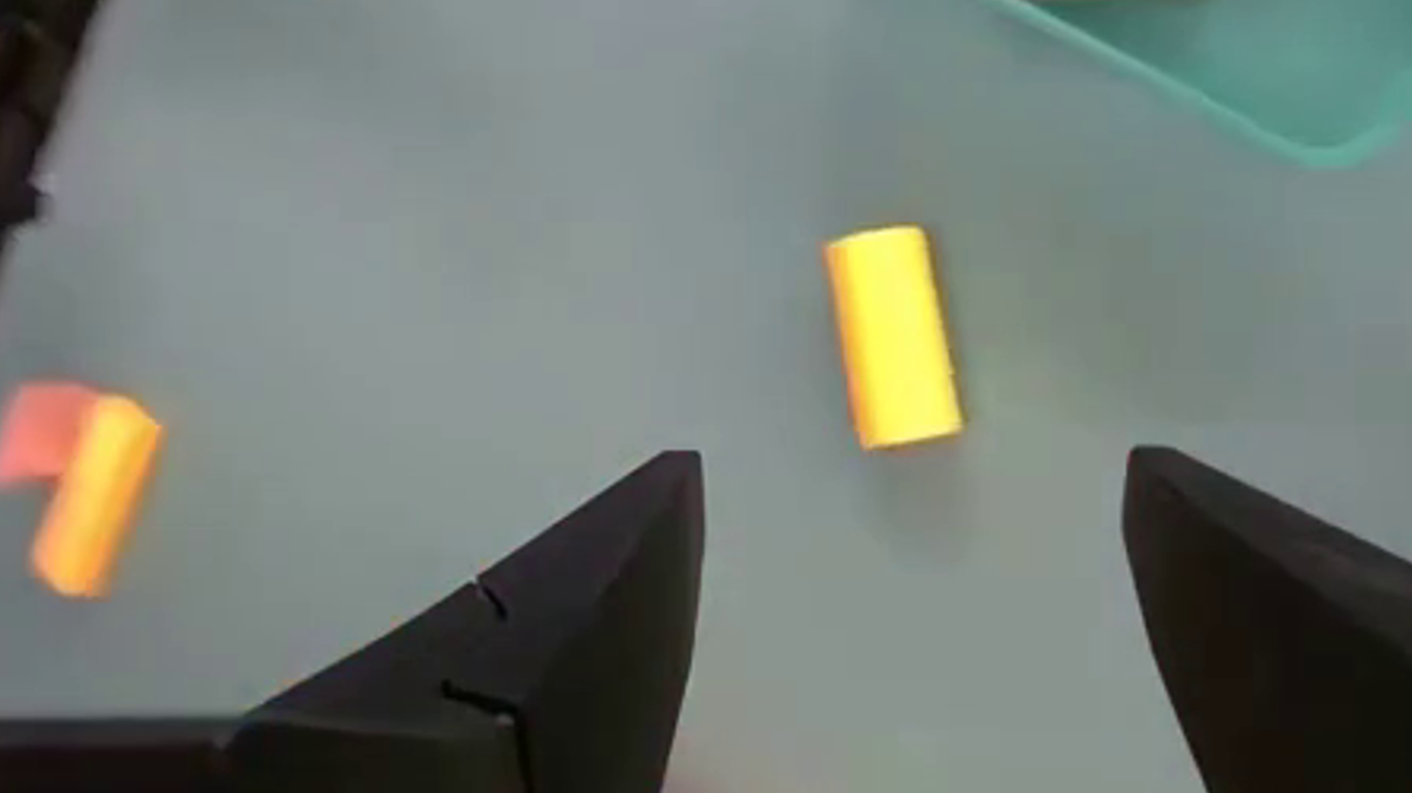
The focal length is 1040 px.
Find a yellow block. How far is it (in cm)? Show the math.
Position in the image: (880, 261)
Endpoints: (872, 234), (913, 439)
Span in the image = √((913 − 872)² + (439 − 234)²) = 209 px
Actual span ≈ 5.9 cm
Distance from the camera = focal length × actual span ÷ span in the image = 1040 × 5.9 ÷ 209 = 29.4 cm
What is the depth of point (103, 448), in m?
0.460
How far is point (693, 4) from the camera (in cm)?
35.4
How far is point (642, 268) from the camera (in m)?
0.360
